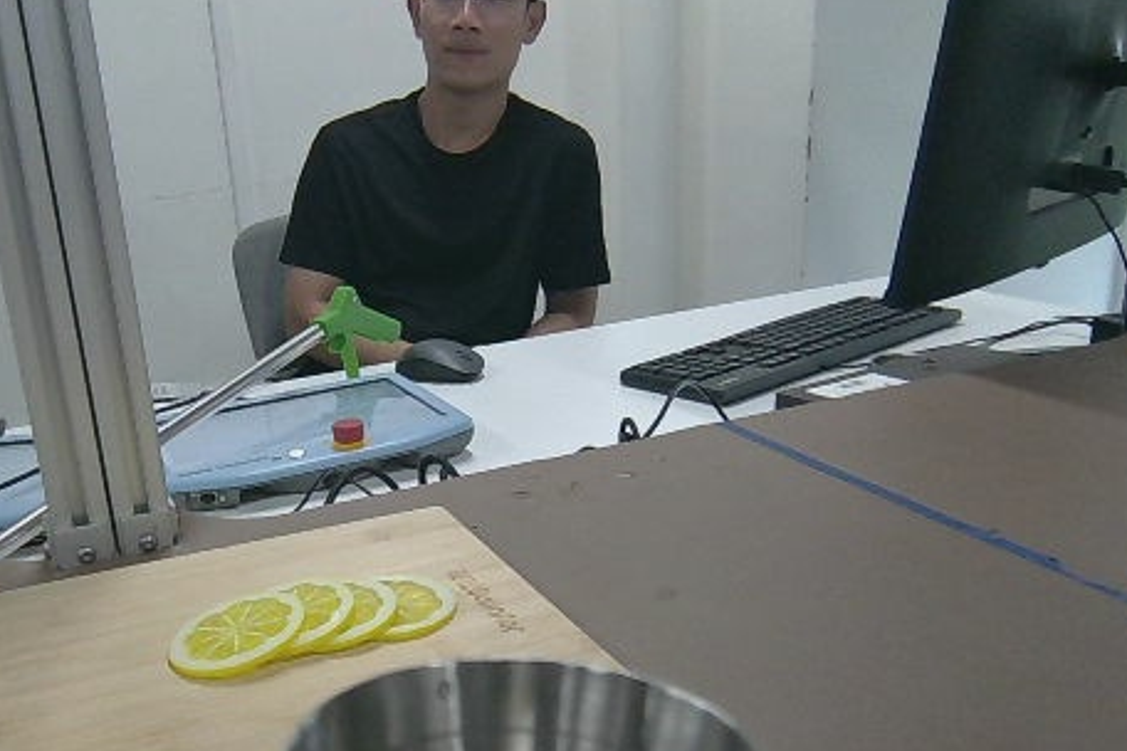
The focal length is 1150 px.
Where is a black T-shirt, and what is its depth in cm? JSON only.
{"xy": [448, 243], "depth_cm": 172.9}
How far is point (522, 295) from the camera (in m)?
1.79
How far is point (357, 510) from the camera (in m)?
0.66
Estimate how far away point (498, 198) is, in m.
1.73
